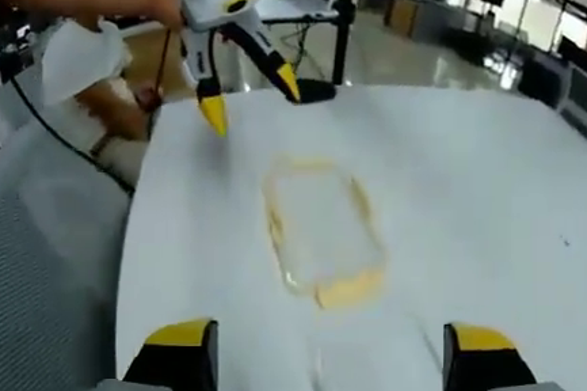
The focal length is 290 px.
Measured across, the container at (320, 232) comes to 11.9 cm.
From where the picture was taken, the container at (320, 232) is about 30.7 cm away.
